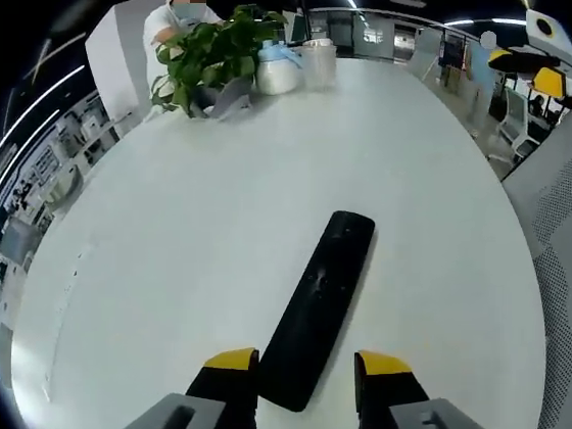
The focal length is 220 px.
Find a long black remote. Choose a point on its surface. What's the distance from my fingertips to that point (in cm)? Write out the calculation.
Where the fingertips would meet: pixel (304, 328), depth ~ 12.4 cm
Long black remote: pixel (293, 360), depth ~ 11.9 cm
Forward = object depth - fingertip depth = 11.9 - 12.4 = -0.5 cm
Right of the fingertips ~ -0.7 cm
Down from the fingertips ~ 2.0 cm
Straight-line distance = sqrt(forward**2 + right**2 + down**2) = sqrt((-0.5)**2 + (-0.7)**2 + 2.0**2) = 2.2 cm
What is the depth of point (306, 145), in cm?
27.3
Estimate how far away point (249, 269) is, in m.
0.172
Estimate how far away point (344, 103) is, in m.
0.372
